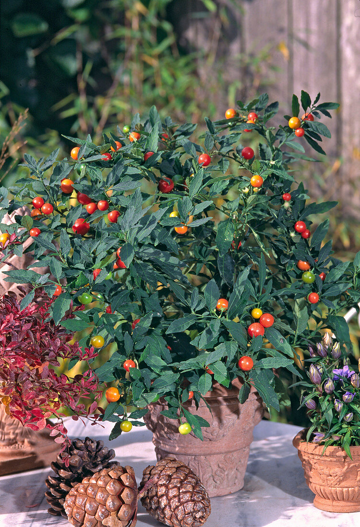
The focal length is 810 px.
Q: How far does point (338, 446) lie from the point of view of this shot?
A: It's roughly 1.140m from the lens.
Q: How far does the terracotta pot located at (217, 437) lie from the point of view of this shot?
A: It's roughly 1.185m from the lens.
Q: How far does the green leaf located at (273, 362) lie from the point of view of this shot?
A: It's roughly 1.083m from the lens.
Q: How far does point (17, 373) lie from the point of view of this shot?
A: It's roughly 1.099m from the lens.
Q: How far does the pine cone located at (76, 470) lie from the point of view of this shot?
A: It's roughly 1.178m from the lens.
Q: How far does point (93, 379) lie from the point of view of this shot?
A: It's roughly 1.098m from the lens.
